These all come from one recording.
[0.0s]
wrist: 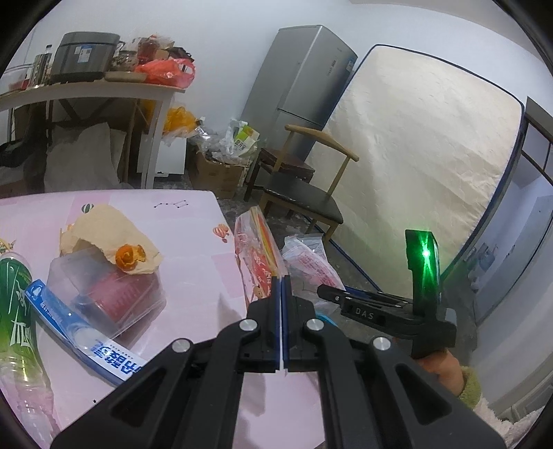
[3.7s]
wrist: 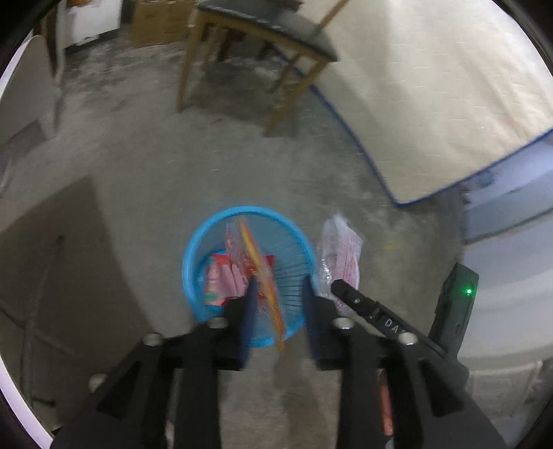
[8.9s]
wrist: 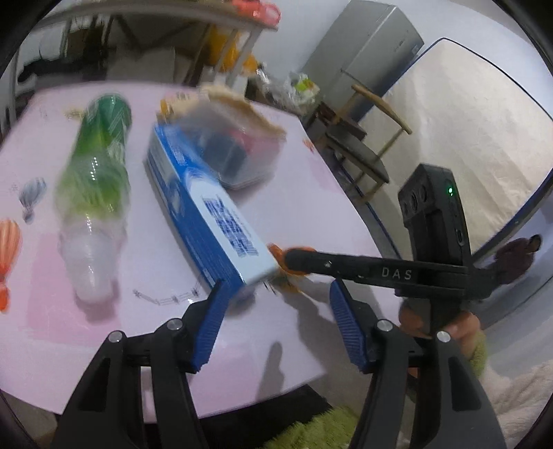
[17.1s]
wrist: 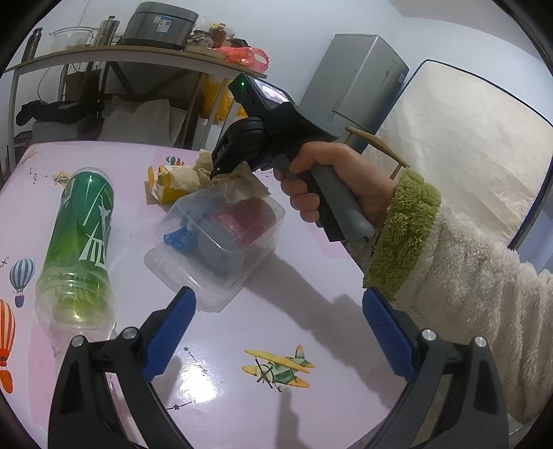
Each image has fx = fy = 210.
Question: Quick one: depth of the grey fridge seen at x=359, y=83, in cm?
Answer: The grey fridge seen at x=359, y=83 sits about 131.9 centimetres away.

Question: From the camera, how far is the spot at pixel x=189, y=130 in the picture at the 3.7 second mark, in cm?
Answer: Roughly 58.6 centimetres from the viewpoint.

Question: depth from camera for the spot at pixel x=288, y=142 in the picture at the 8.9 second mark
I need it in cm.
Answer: 41.3 centimetres from the camera.

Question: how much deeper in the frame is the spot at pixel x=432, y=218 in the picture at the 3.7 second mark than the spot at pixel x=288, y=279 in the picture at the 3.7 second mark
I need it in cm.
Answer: My estimate is 85.6 centimetres.

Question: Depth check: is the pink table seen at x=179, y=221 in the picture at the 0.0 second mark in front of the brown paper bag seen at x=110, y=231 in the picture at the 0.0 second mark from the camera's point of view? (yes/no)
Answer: no

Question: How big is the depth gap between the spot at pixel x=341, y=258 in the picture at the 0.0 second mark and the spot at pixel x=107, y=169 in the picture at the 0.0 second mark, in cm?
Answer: I'd say 57.2 centimetres.

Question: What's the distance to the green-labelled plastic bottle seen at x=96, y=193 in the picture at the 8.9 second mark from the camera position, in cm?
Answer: Somewhere near 10.6 centimetres.

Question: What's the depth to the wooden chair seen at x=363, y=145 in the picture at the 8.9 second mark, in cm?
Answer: Roughly 108.4 centimetres.

